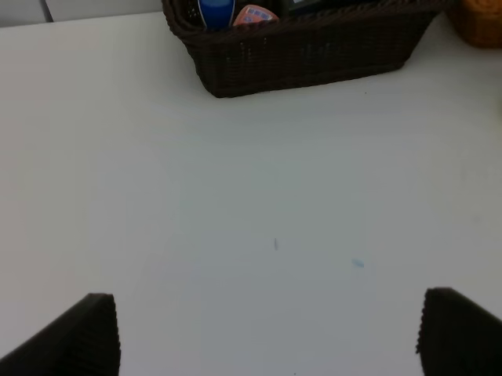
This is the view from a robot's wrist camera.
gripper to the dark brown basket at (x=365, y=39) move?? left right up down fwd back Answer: right by 10.5 centimetres / up by 2.9 centimetres / forward by 38.0 centimetres
